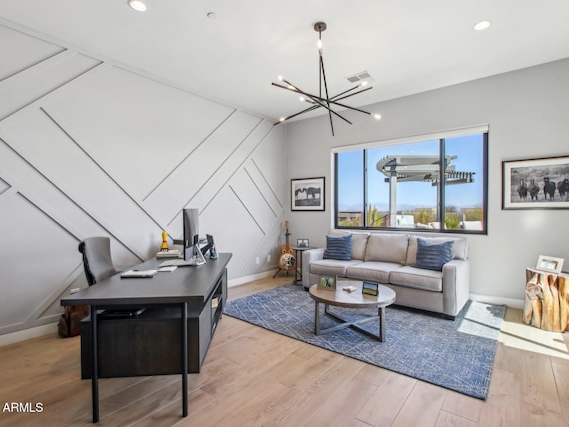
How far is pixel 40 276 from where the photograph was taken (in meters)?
3.07

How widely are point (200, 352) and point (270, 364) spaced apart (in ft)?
2.35

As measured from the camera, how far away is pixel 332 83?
4150 millimetres

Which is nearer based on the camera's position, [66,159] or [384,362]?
[384,362]

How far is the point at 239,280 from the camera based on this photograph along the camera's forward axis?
511cm

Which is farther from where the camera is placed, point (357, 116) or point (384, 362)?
point (357, 116)

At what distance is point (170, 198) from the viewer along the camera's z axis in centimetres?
416

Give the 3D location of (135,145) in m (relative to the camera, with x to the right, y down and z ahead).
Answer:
(-1.87, -0.85, 3.80)

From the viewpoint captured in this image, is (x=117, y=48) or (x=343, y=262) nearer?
(x=117, y=48)

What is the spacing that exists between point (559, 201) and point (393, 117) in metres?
2.40

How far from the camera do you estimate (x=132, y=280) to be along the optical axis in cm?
221

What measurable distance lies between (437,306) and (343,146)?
9.95 ft

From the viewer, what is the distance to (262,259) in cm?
561

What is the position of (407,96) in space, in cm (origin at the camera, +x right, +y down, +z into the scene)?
(190, -180, 456)

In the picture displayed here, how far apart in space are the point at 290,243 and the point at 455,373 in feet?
13.2

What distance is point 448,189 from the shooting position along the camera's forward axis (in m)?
4.33

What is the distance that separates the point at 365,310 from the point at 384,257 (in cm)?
102

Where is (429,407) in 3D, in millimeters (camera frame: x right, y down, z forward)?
(931, 1243, 1895)

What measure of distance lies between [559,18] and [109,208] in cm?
498

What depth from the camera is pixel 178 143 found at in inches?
167

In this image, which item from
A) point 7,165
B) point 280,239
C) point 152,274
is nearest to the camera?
point 152,274

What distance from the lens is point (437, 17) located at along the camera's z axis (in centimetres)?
272

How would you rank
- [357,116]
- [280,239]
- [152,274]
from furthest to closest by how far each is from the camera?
[280,239], [357,116], [152,274]
